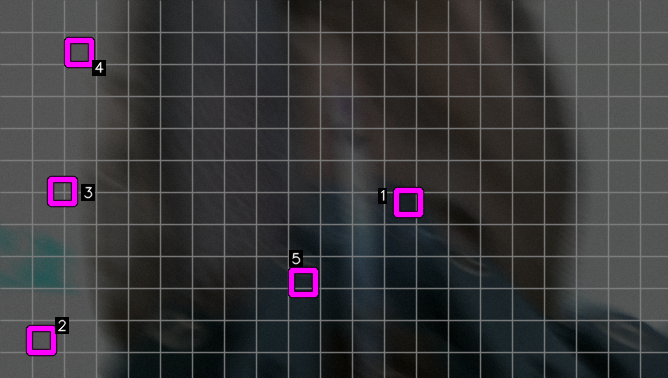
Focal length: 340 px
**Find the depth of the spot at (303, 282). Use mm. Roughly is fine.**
66 millimeters

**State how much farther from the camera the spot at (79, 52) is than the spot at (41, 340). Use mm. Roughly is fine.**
75 millimeters

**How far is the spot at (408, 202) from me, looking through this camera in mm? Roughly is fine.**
92 millimeters

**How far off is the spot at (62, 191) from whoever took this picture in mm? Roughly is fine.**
198 millimeters

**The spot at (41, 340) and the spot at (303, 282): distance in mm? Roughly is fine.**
179 millimeters

